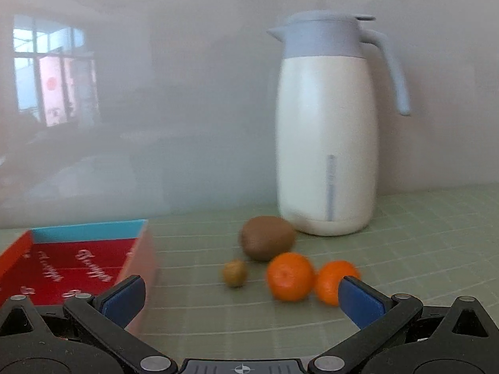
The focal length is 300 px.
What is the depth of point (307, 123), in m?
0.30
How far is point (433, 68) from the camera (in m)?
0.38
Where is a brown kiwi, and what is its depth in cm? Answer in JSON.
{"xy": [267, 237], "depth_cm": 29.6}
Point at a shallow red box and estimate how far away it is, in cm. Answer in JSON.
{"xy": [77, 270], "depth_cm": 30.7}
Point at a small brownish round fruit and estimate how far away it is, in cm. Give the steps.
Pixel: (235, 273)
Opposite edges: (233, 287), (235, 259)
Span in pixels = √((235 - 233)² + (287 - 259)²) = 28 px
Real span ≈ 2.6 cm
Depth = focal length × real span / span in pixels = 300 × 2.6 / 28 = 27.9 cm
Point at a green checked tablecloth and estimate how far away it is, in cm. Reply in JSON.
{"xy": [441, 250], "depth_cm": 28.3}
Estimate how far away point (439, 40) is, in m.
0.36
